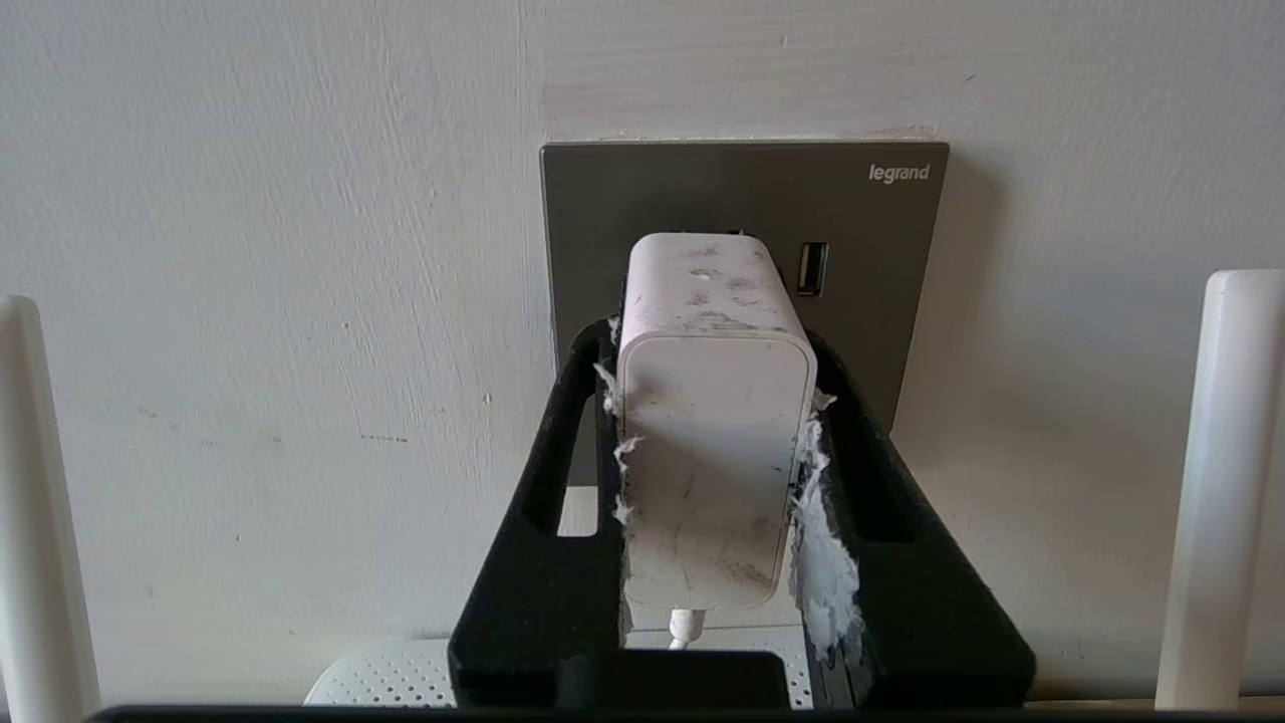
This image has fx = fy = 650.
Set the gripper width for the white adapter: how wide is it?
A. 1.3 cm
B. 2.7 cm
Answer:
B
What depth would a depth sensor at the camera report for the dark grey wall socket?
A. 24.6 cm
B. 8.1 cm
C. 14.1 cm
Answer:
C
Okay, and how long is the white adapter?
A. 6.9 cm
B. 4.6 cm
C. 10.4 cm
D. 3.0 cm
Answer:
A
